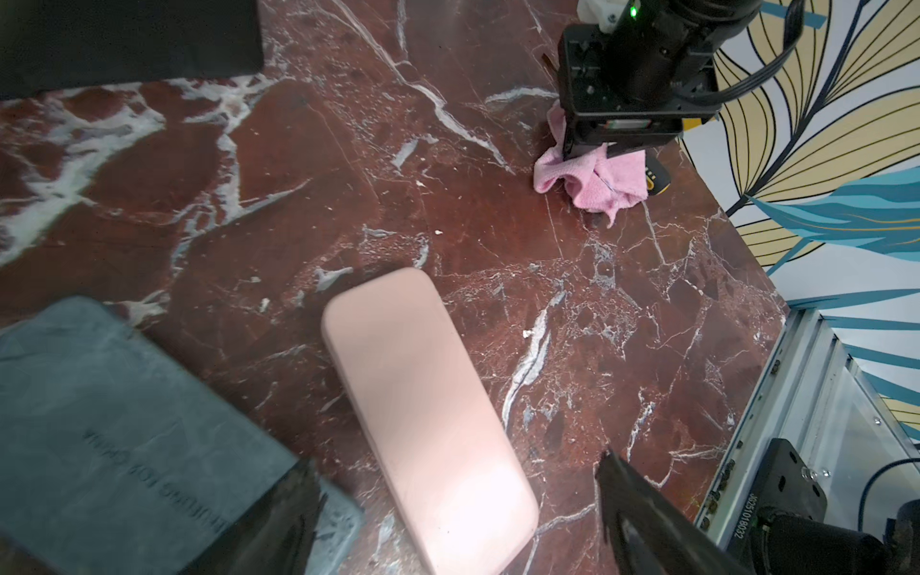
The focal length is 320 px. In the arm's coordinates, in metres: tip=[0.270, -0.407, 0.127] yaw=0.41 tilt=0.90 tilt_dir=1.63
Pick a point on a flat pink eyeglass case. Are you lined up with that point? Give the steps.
Flat pink eyeglass case: at (423, 397)
Going straight down, the gripper lands at: (393, 443)
Error right in the image ≈ 0.016 m
Error up in the image ≈ 0.021 m
Image right, in the arm's axes = (cos(yaw), sin(yaw)) = (cos(0.41), sin(0.41)) = (0.917, 0.399)
Image up, in the arm's axes = (-sin(yaw), cos(yaw)) = (-0.399, 0.917)
Move = error right · image right + error up · image up = 0.016 · (0.917, 0.399) + 0.021 · (-0.399, 0.917) = (0.006, 0.026) m
Goal = tip + move = (0.270, -0.407) + (0.006, 0.026) = (0.276, -0.381) m
Length of the move = √(0.006² + 0.026²) = 0.027 m
Lined up (within 0.02 m)? 0.027 ≥ 0.02, so no
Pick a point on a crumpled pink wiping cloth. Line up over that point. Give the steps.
Crumpled pink wiping cloth: at (597, 186)
Going straight down, the gripper lands at: (393, 443)
Error right in the image ≈ 0.172 m
Error up in the image ≈ 0.196 m
Image right, in the arm's axes = (cos(yaw), sin(yaw)) = (cos(0.41), sin(0.41)) = (0.917, 0.399)
Image up, in the arm's axes = (-sin(yaw), cos(yaw)) = (-0.399, 0.917)
Move = error right · image right + error up · image up = 0.172 · (0.917, 0.399) + 0.196 · (-0.399, 0.917) = (0.080, 0.248) m
Goal = tip + move = (0.270, -0.407) + (0.080, 0.248) = (0.350, -0.159) m
Length of the move = √(0.080² + 0.248²) = 0.261 m
Lined up to begin with (within 0.02 m)? 0.261 ≥ 0.02, so no
